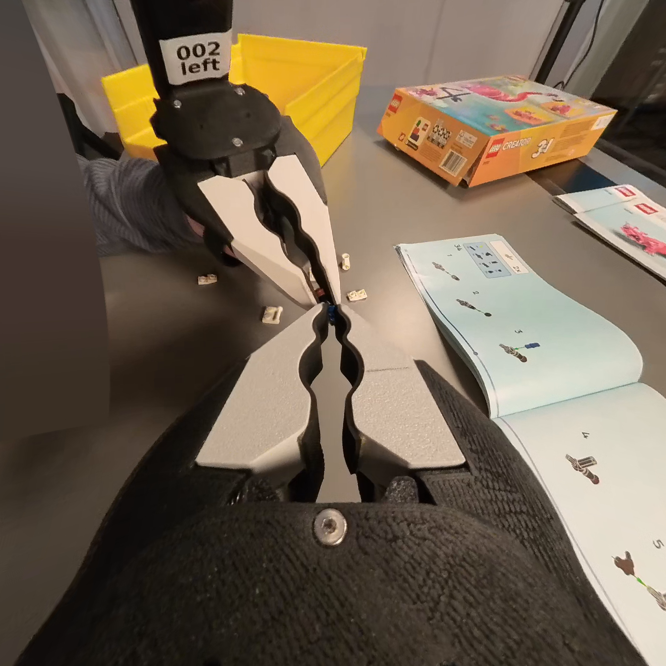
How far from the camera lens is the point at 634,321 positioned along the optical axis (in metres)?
0.247

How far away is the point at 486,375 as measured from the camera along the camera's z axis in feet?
0.635

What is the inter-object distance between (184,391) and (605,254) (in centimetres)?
43.2

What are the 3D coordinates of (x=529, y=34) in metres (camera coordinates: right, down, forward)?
(1.662, -2.517, 2.359)

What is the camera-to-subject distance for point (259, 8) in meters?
1.925

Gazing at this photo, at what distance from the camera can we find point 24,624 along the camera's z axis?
0.129m

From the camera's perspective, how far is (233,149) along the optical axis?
6.54 inches

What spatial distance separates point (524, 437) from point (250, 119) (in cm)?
26.6

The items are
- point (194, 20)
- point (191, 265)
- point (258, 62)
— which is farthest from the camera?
point (258, 62)

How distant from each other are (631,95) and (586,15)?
2.539 ft

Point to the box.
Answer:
(504, 137)

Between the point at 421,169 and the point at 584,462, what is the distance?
39.8 centimetres

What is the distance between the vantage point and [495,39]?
232.8cm

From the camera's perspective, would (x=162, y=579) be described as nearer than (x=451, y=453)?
Yes

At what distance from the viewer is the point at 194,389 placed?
0.656 feet

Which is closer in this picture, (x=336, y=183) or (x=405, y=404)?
(x=405, y=404)

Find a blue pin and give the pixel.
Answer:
(331, 313)

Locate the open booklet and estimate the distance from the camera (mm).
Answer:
(533,324), 226 mm

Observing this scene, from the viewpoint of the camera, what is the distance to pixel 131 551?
51mm

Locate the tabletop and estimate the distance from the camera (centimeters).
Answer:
(396, 202), 35.6 centimeters

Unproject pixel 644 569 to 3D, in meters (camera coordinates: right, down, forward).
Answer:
(0.162, 0.123, 0.146)
